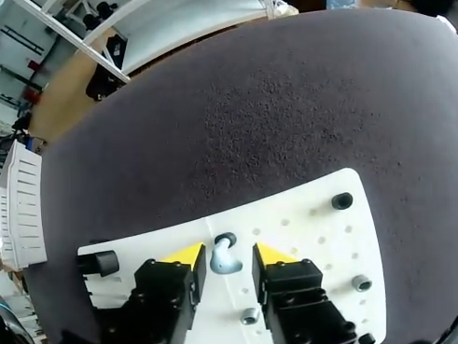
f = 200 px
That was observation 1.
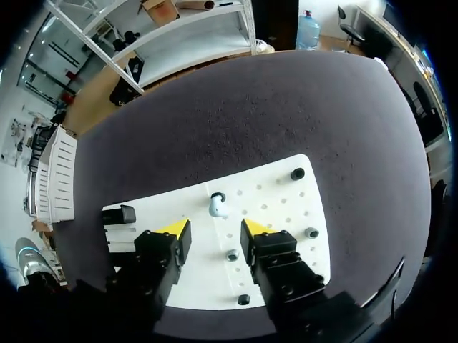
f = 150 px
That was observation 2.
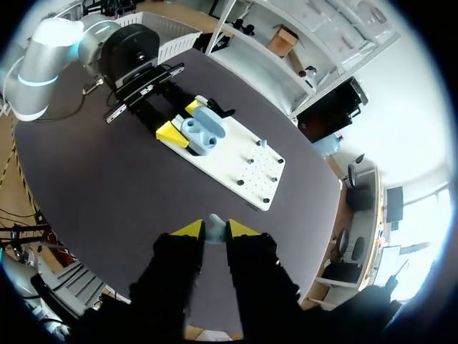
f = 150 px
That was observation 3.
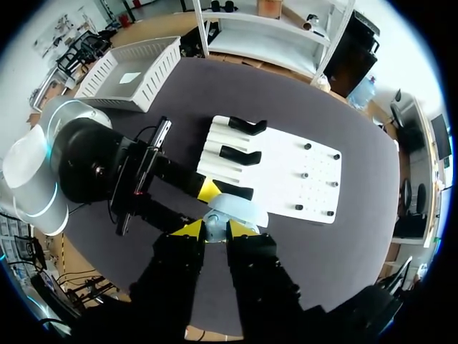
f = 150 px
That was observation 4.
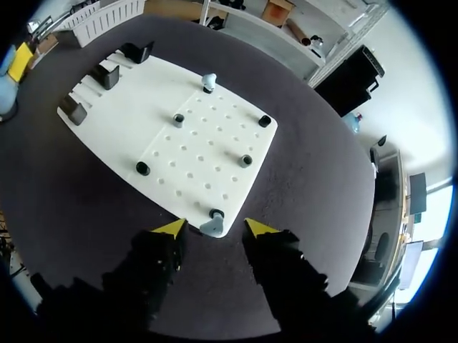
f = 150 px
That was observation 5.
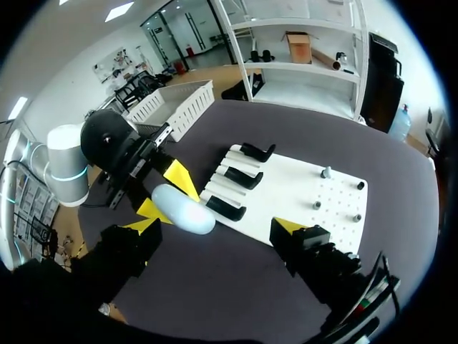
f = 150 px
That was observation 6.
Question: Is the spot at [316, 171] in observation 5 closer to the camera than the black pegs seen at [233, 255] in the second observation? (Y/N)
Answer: N

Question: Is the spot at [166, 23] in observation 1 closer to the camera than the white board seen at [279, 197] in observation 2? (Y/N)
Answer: N

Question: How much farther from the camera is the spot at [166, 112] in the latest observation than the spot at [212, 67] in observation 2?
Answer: 14.7 inches

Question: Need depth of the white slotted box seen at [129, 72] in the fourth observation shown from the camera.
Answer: approximately 14.7 inches

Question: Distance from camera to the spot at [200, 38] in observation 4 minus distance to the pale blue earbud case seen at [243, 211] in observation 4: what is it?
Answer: approximately 41.7 inches

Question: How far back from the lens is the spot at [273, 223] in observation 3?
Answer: approximately 13.5 inches

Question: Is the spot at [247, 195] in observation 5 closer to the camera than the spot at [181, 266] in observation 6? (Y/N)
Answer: Y

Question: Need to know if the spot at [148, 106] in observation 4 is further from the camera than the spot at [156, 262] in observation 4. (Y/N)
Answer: Y

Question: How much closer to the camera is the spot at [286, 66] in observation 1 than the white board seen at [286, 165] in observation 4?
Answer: 4.4 inches

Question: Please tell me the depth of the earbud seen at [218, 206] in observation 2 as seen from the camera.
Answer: approximately 4.6 inches

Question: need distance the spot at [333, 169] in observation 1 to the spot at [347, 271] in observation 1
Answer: approximately 2.9 inches

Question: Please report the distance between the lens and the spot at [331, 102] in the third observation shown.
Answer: approximately 43.8 inches

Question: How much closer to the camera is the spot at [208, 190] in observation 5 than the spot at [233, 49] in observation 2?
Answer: 32.9 inches

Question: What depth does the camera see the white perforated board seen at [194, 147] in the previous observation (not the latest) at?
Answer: approximately 6.0 inches

